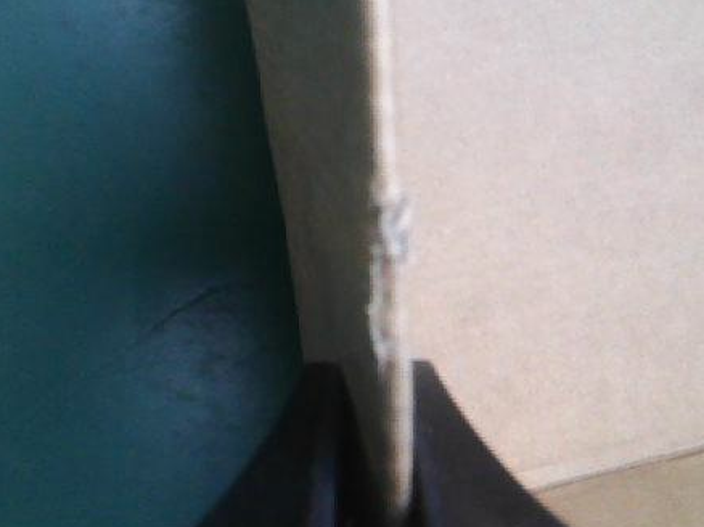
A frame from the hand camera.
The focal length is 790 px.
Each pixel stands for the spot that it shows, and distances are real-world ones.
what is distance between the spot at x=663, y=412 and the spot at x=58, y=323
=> My estimate is 16 centimetres.
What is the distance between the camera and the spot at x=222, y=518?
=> Looks like 8 centimetres.
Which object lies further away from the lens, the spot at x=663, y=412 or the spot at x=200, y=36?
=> The spot at x=663, y=412 is the farther one.
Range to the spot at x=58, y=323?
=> Roughly 19 centimetres.
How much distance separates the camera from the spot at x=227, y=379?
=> Roughly 20 centimetres from the viewpoint.
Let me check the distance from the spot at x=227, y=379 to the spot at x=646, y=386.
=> About 11 centimetres apart.
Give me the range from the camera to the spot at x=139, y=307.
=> Depth: 19 centimetres.
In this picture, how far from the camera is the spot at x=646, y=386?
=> The camera is 21 centimetres from the spot at x=646, y=386.
